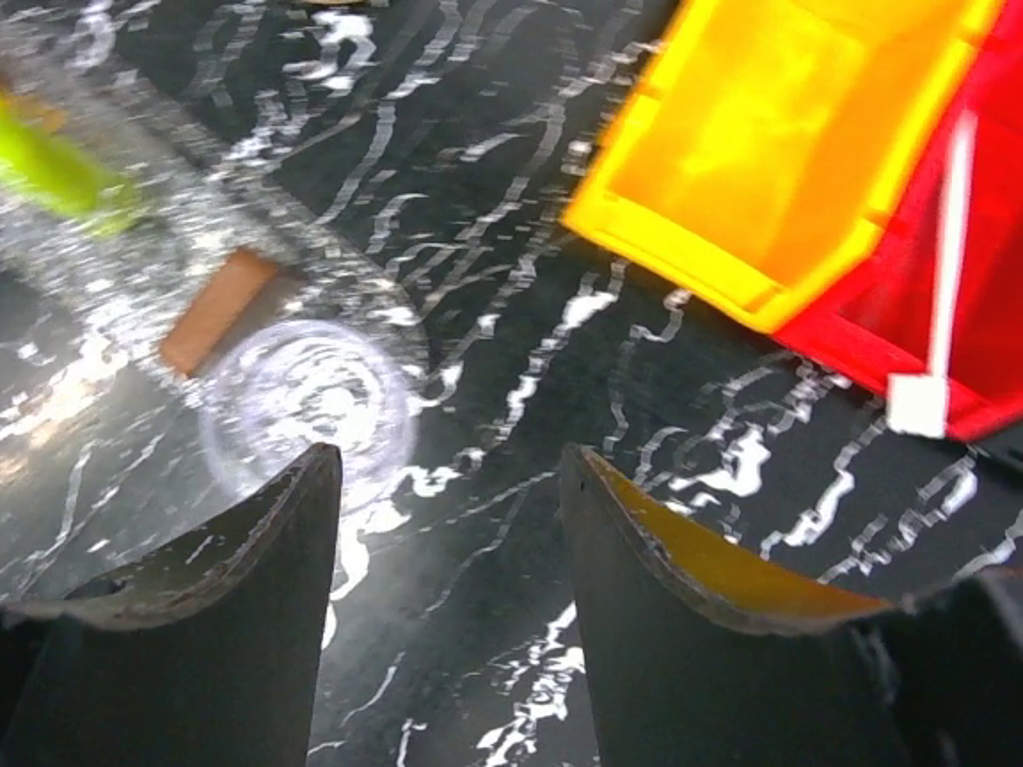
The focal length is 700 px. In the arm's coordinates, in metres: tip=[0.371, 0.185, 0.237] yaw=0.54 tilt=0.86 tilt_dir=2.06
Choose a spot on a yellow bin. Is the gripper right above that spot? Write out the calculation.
Yellow bin: at (764, 144)
Going straight down, the gripper lands at: (435, 405)
Error right in the picture: about 0.178 m
Error up in the picture: about 0.140 m
Picture right, in the arm's axes = (cos(yaw), sin(yaw)) = (cos(0.54), sin(0.54)) = (0.858, 0.514)
Picture up, in the arm's axes = (-sin(yaw), cos(yaw)) = (-0.514, 0.858)
Move = error right * picture right + error up * picture up = 0.178 * (0.858, 0.514) + 0.140 * (-0.514, 0.858) = (0.081, 0.212) m
New position = tip + move = (0.371, 0.185) + (0.081, 0.212) = (0.452, 0.397) m
Length of the move = sqrt(0.081^2 + 0.212^2) = 0.227 m
Lined up (within 0.02 m)? 0.227 >= 0.02, so no
